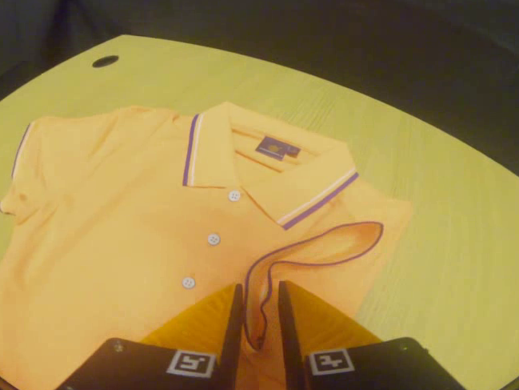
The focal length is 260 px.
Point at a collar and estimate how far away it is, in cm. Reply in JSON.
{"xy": [296, 190], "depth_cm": 22.4}
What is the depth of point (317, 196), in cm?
22.4
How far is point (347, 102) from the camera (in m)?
0.353
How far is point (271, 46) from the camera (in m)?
0.405
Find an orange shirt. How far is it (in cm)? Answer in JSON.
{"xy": [172, 204], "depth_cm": 19.9}
